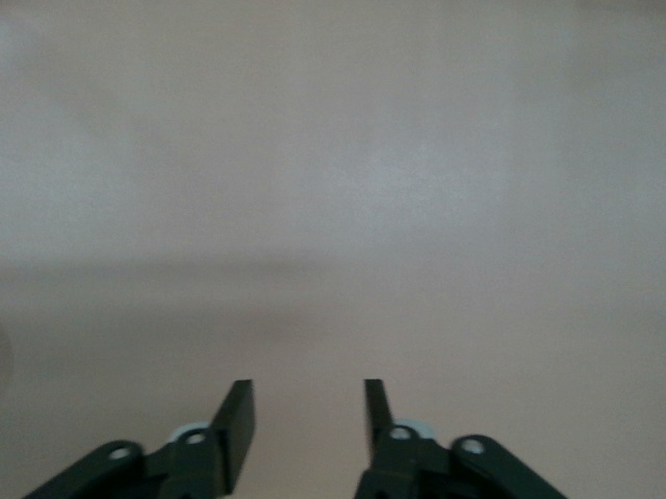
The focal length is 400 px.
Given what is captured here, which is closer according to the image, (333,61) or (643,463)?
(333,61)

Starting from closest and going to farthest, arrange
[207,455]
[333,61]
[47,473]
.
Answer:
[207,455]
[333,61]
[47,473]

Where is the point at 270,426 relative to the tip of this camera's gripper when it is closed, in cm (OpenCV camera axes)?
(-8.8, 20.7, 44.5)

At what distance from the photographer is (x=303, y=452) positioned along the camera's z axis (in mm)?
612

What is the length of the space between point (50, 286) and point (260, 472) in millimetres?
422

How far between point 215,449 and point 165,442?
591 mm

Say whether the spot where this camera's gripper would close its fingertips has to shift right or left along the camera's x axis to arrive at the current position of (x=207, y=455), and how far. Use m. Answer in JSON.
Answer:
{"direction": "left", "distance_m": 0.025}

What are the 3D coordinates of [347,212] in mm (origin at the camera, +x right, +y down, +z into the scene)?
(17, -56, 584)

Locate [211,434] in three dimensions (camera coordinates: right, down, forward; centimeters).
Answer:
(-3.5, 5.2, 11.3)

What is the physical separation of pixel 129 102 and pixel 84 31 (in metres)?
0.12

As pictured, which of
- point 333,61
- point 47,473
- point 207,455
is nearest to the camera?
point 207,455

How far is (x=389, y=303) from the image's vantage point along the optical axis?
0.59m

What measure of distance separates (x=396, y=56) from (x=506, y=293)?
378 millimetres

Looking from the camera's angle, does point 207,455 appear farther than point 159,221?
No

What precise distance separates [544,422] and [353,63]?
1.987 ft

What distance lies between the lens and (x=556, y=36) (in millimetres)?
565

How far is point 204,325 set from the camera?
597 millimetres

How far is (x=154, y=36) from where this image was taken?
0.57 m

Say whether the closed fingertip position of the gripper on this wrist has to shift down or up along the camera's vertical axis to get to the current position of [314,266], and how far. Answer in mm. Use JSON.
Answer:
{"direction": "up", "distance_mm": 37}

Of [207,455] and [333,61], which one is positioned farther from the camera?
[333,61]

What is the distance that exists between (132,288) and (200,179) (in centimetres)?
19.1

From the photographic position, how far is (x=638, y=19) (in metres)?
0.56

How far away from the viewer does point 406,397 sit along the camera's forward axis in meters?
0.61

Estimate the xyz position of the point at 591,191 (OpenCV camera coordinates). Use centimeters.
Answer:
(37.4, -8.7, 58.2)

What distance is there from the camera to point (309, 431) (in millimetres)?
609

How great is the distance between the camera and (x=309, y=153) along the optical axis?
578 mm

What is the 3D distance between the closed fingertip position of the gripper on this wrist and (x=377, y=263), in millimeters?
434
